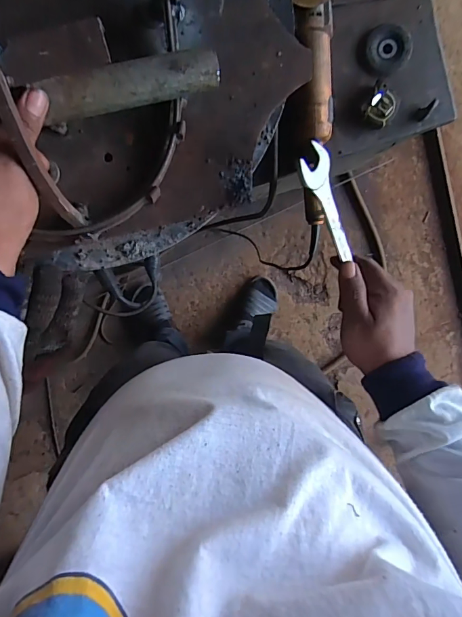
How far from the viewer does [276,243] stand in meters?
1.22

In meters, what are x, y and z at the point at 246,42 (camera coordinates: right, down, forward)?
(0.015, -0.244, 0.369)

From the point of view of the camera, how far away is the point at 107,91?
1.029 ft

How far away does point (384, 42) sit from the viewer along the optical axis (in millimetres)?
664

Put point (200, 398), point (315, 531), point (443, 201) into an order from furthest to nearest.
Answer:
point (443, 201) > point (200, 398) > point (315, 531)

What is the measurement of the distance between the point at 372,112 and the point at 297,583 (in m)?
0.68

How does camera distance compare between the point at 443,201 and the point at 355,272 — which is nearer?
the point at 355,272

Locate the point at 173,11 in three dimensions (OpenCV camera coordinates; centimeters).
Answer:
(-4.8, -24.8, 33.6)

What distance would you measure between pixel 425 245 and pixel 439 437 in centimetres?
103.6

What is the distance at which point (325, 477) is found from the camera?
23.1 centimetres

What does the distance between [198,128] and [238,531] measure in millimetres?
326

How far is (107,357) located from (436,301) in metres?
1.03

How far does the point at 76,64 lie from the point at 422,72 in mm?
615

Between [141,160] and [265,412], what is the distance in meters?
0.26

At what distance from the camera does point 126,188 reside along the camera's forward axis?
0.37 meters

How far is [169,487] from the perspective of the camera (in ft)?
0.68

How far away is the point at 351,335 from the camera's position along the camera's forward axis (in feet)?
1.24

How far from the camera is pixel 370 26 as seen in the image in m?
0.67

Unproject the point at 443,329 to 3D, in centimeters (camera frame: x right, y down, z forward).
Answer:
(66.9, 6.7, 126.8)

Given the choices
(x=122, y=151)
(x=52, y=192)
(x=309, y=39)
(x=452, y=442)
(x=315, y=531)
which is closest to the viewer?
(x=315, y=531)

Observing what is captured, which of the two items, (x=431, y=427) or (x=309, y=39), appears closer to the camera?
(x=431, y=427)

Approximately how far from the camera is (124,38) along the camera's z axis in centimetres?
35.7

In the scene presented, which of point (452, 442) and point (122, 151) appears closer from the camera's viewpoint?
point (452, 442)
